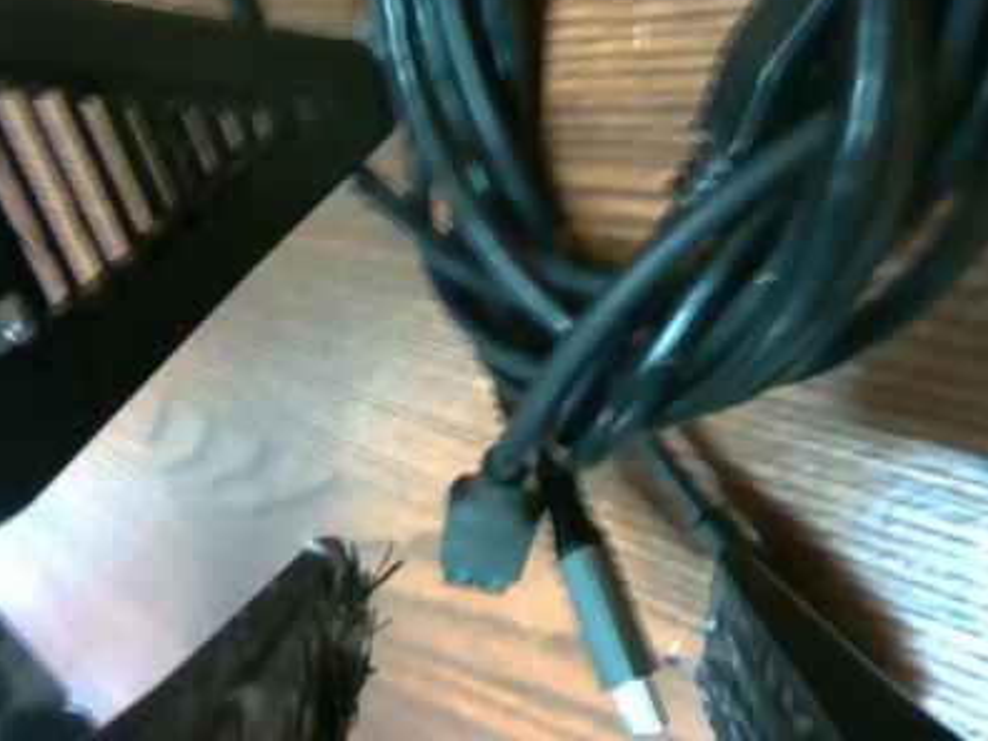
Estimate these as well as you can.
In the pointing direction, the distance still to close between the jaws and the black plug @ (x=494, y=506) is 2.9cm.
